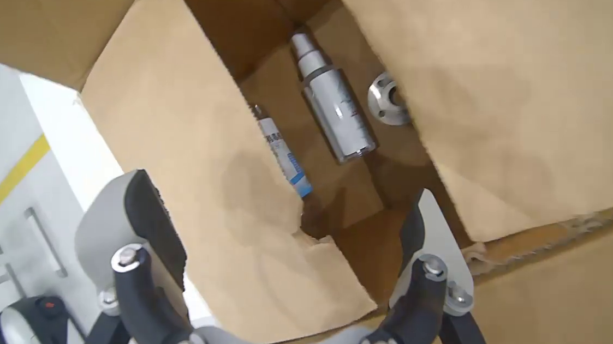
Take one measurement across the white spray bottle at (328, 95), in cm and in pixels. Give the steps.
Real span ≈ 14.2 cm
Endpoints: (298, 32), (358, 156)
Span in pixels = √((358 - 298)² + (156 - 32)²) = 138 px
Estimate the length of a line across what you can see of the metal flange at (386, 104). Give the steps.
Real span ≈ 5.0 cm
Endpoints: (374, 79), (396, 126)
Span in pixels = √((396 - 374)² + (126 - 79)²) = 52 px
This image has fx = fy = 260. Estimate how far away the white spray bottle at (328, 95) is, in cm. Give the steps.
Distance from the camera = focal length × real span / span in pixels = 260 × 14.2 / 138 = 26.8 cm
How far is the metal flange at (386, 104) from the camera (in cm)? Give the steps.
Distance from the camera = focal length × real span / span in pixels = 260 × 5.0 / 52 = 25.0 cm
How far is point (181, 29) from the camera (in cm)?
15.0
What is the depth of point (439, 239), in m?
0.09
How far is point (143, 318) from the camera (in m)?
0.06
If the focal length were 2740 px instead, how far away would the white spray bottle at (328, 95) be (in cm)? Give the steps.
Distance from the camera = focal length × real span / span in pixels = 2740 × 14.2 / 138 = 281.9 cm
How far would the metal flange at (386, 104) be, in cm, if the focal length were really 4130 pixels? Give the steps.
Distance from the camera = focal length × real span / span in pixels = 4130 × 5.0 / 52 = 397.1 cm
